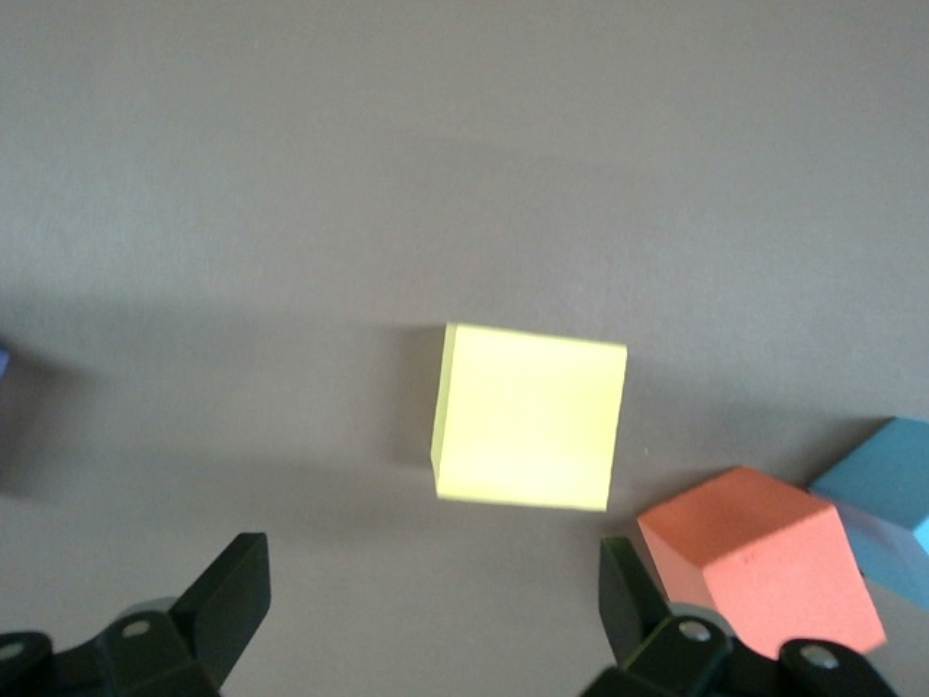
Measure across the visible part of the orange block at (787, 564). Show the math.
Physical size ≈ 6.5 cm
Edges: (688, 603), (848, 541)
Size in the image = √((848 - 688)² + (603 - 541)²) = 172 px
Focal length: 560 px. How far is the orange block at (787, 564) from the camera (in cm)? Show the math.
Distance from the camera = focal length × physical size / size in the image = 560 × 6.5 / 172 = 21.2 cm
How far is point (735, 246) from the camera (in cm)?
26.3
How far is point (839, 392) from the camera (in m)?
0.273
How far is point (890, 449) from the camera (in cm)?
26.2
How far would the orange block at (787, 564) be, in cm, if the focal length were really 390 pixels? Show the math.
Distance from the camera = focal length × physical size / size in the image = 390 × 6.5 / 172 = 14.7 cm
